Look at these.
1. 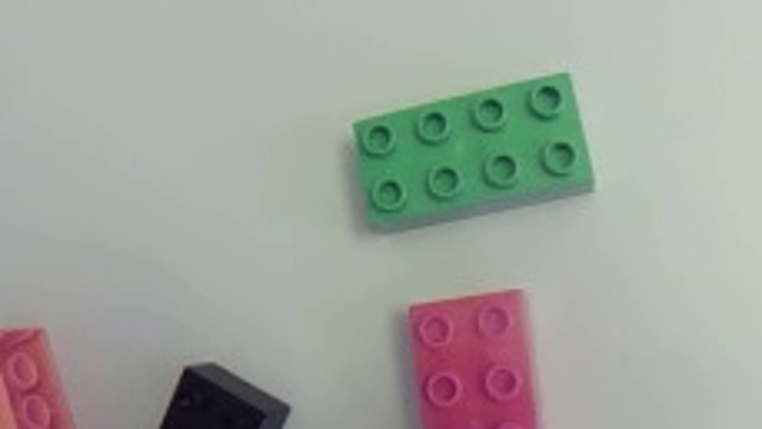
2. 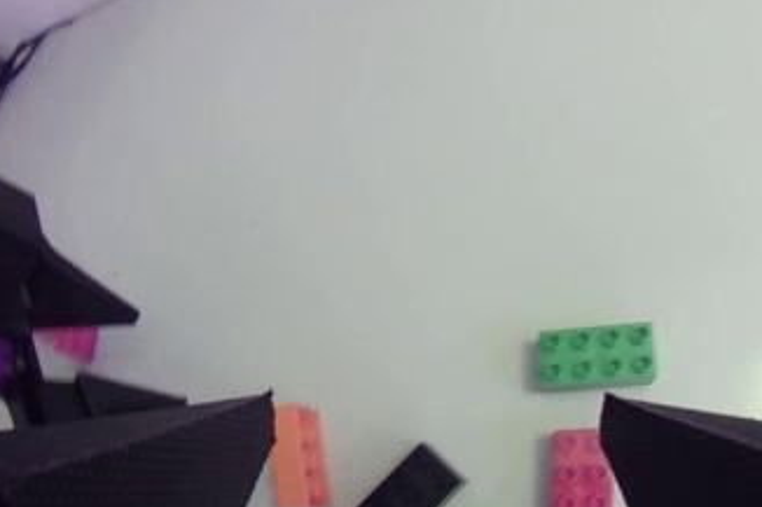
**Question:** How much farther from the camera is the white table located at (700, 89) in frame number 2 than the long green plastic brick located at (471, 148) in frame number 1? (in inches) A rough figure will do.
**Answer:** 6 inches

